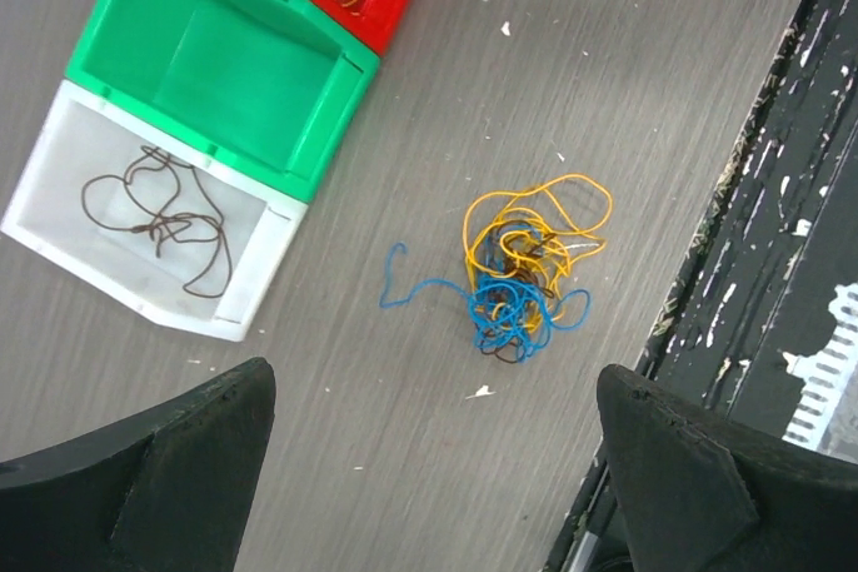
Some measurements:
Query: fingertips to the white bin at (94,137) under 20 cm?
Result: no
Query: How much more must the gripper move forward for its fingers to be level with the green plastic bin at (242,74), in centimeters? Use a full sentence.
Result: The green plastic bin at (242,74) lies ahead of the gripper tips, along the gripper axis, by 34.1 cm.
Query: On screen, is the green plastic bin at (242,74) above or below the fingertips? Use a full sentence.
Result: In the photo, the green plastic bin at (242,74) is above the fingertips.
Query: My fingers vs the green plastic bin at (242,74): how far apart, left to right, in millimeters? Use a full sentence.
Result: Taken left-right from the claw, the green plastic bin at (242,74) is located 160 mm to the left.
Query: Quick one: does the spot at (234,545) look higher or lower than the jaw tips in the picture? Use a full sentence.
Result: In the picture, the spot at (234,545) appears lower than the jaw tips.
